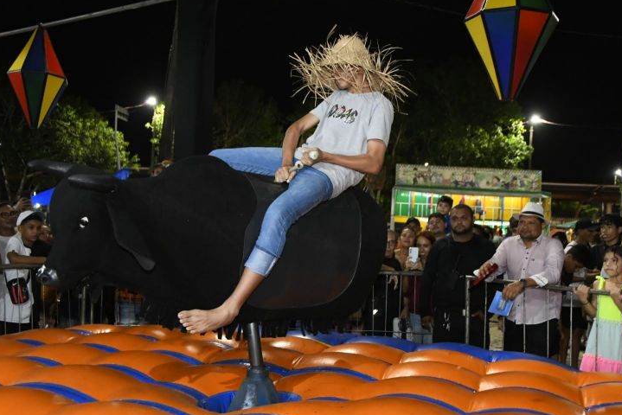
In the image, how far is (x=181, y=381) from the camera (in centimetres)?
339

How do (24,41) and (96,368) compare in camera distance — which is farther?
(24,41)

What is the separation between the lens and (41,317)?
6.39m

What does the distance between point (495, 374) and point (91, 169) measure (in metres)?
2.37

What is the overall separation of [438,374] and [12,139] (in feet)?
95.4

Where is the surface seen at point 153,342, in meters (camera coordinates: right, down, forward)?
(-0.98, 0.85, 4.21)

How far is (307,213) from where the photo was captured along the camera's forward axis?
2.80 metres

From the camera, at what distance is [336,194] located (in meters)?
2.87

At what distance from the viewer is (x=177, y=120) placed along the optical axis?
4980 mm

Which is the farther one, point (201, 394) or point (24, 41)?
point (24, 41)

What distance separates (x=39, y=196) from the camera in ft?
38.3

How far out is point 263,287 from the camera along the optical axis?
2.67 m

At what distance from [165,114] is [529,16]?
108 inches

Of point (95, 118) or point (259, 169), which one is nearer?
point (259, 169)

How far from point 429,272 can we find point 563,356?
6.28 feet

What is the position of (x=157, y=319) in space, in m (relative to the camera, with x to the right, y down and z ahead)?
(-0.64, 0.47, 2.80)

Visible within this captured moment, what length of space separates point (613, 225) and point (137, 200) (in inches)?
214

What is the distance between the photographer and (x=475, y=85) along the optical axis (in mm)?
28009

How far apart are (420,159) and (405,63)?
440cm

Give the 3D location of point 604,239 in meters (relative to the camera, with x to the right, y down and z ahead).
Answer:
(2.97, 0.32, 6.81)

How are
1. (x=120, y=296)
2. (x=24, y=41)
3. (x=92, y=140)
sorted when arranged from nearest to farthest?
(x=120, y=296) < (x=24, y=41) < (x=92, y=140)

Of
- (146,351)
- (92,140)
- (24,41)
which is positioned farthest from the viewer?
(92,140)

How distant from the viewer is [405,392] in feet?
10.0
